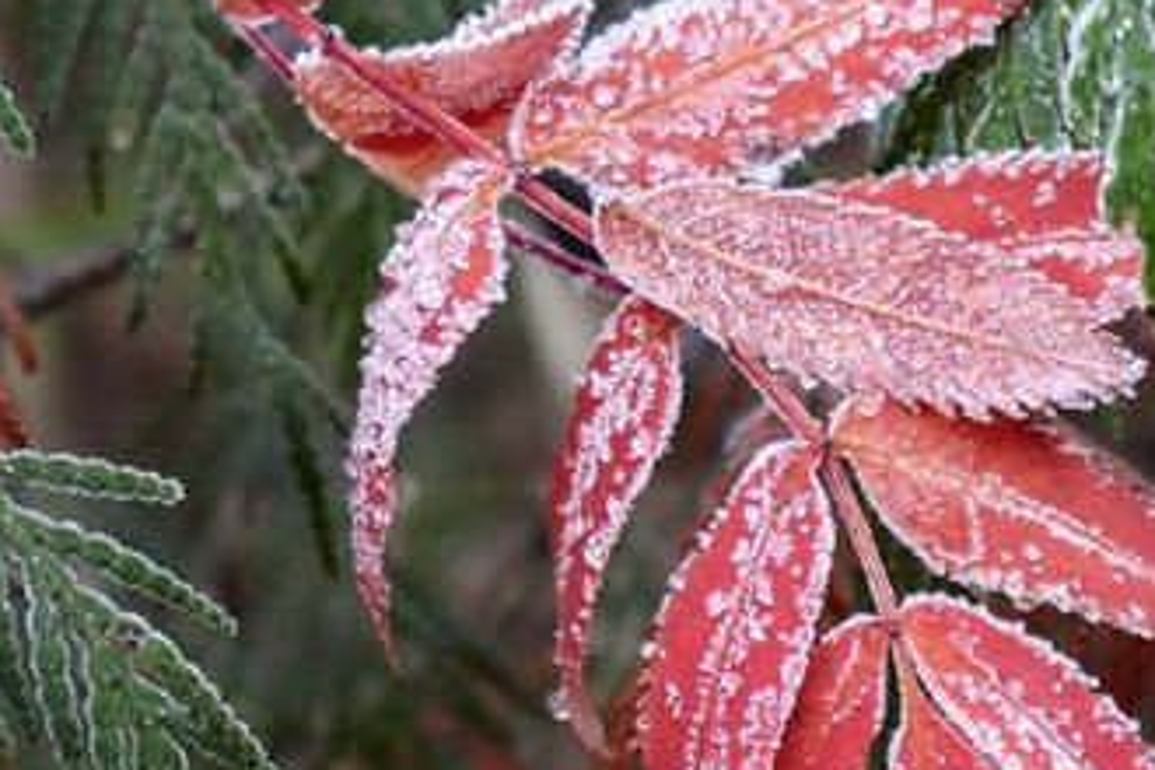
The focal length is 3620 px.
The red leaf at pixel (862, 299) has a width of 1.4 centimeters.
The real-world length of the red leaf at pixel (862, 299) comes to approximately 4.5 centimeters.
